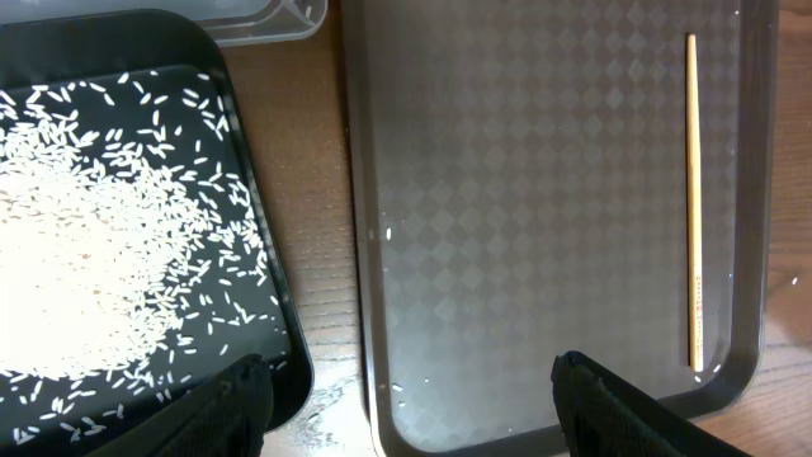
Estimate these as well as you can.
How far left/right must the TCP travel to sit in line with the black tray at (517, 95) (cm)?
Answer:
right 6.6 centimeters
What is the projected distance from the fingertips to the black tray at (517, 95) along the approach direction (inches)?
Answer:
about 7.5 inches
